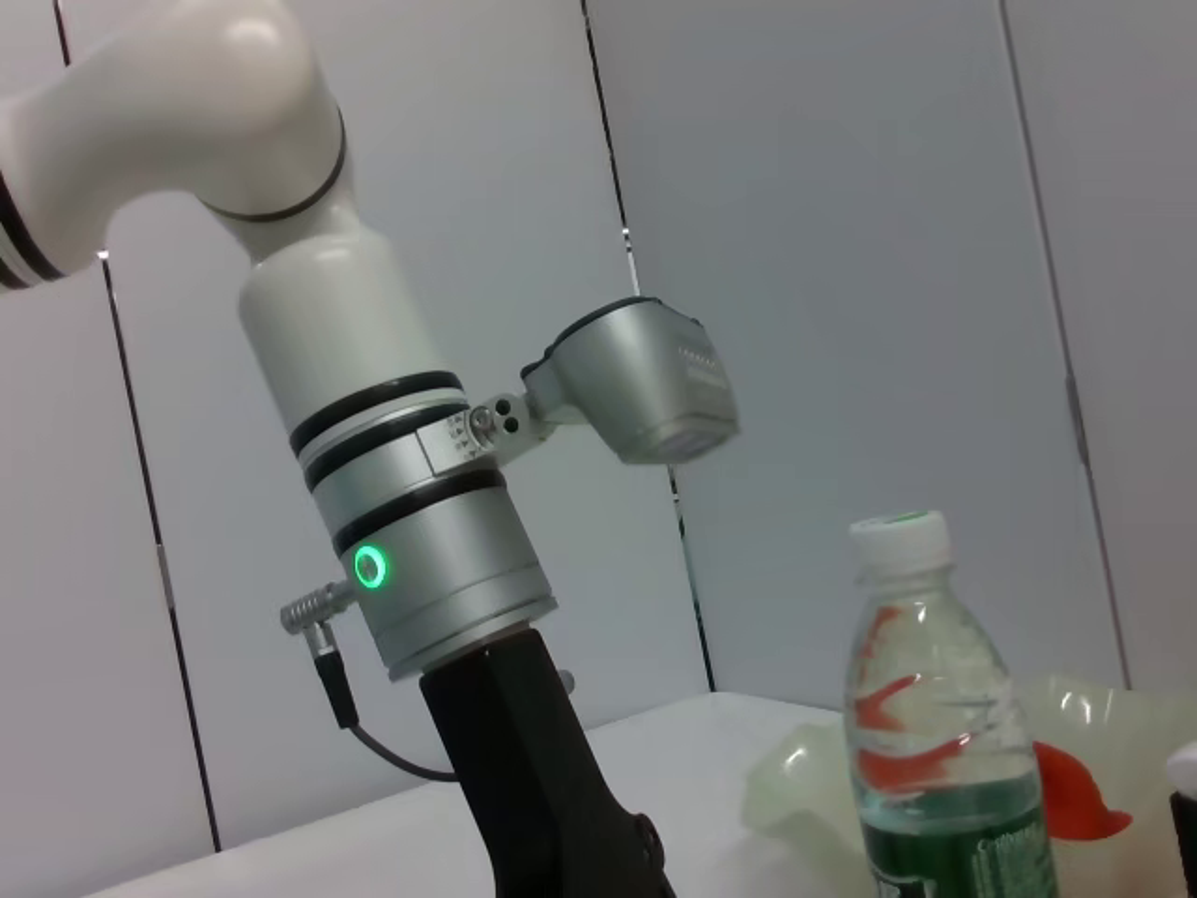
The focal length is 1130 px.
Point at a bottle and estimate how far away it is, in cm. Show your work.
Pixel: (936, 747)
Opposite edges: (846, 727), (1017, 700)
Apparent size = √((1017 − 846)² + (727 − 700)²) = 173 px
True size ≈ 5.5 cm
Depth = focal length × true size ÷ apparent size = 1130 × 5.5 ÷ 173 = 35.9 cm
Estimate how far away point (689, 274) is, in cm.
88.4
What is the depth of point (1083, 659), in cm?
63.0
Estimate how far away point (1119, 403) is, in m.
0.585
